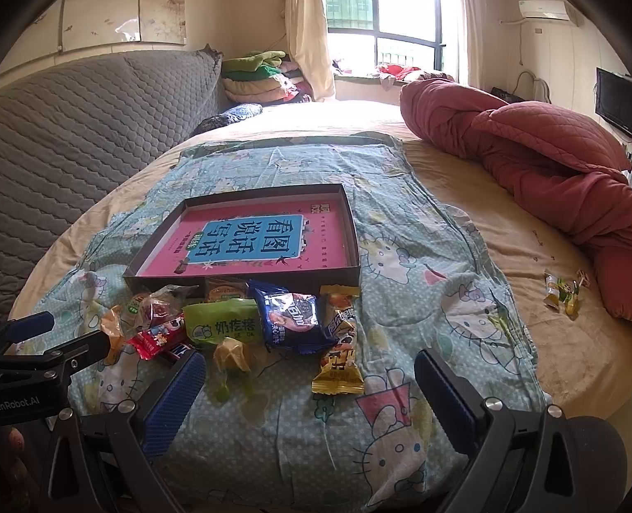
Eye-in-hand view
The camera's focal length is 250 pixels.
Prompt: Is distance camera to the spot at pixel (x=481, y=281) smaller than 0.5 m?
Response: yes

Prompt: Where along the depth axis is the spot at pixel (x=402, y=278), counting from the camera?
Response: Close to 0.282 m.

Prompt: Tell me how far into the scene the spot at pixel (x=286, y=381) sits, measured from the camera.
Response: It's about 0.189 m away.

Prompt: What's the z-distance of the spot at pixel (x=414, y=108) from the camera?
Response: Roughly 0.710 m.

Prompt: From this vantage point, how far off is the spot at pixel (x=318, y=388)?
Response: Somewhere near 0.173 m.

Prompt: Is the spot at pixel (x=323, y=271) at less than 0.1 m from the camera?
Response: no

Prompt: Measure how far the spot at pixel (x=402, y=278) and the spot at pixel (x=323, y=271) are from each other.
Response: Somewhere around 0.099 m.

